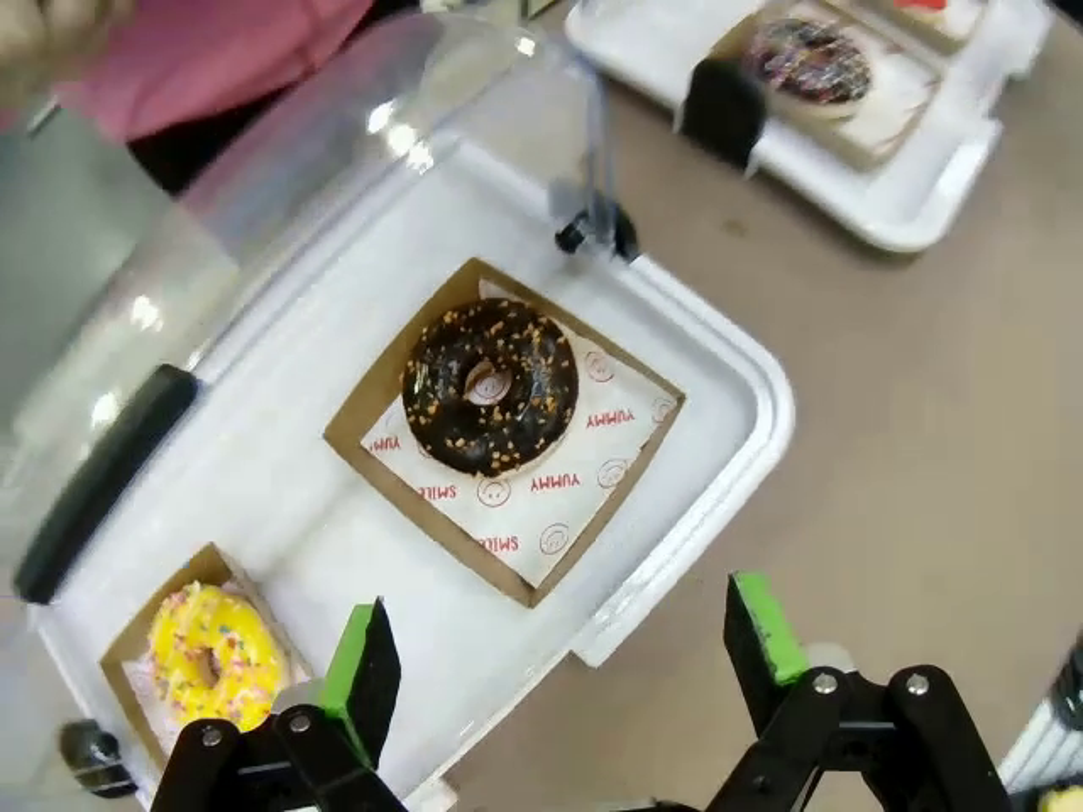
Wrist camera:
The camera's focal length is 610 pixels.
**In a top-bottom mirrored copy of this photo, which side shows the white tray seen at (246, 477), left or right?**
left

**Turning the picture 90 degrees anticlockwise into portrait, which half would hold the cardboard box seen at (378, 389), the top or bottom?**
bottom

**Does a tool sliding straight from the yellow donut seen at (215, 658) to the chocolate donut seen at (483, 337) move toward the image's left edge?**
no

**From the camera's view, does putting your hand on the left side of the chocolate donut seen at (483, 337) and pushing move the chocolate donut seen at (483, 337) toward the yellow donut seen at (215, 658)?**
no

